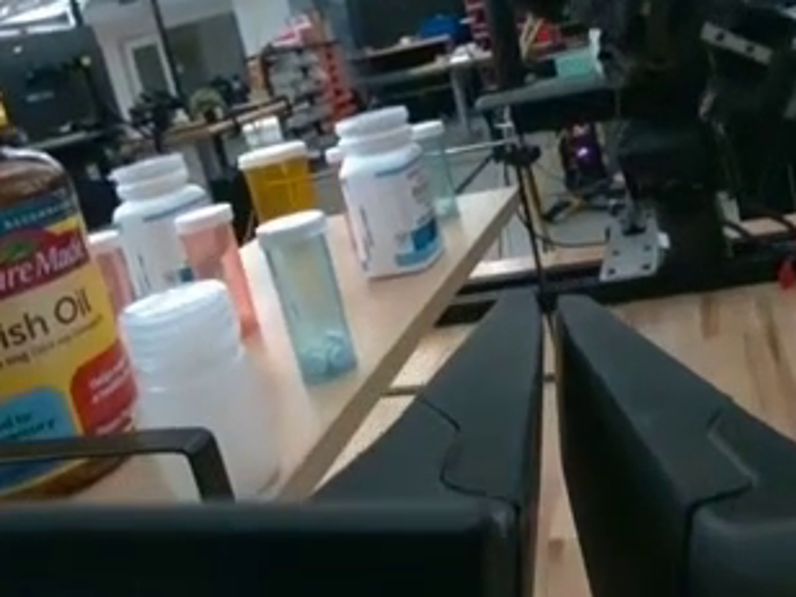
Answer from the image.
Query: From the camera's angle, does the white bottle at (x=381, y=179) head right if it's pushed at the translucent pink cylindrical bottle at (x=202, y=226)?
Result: no
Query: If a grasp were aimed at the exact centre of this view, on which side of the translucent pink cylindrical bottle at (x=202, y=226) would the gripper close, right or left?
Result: right
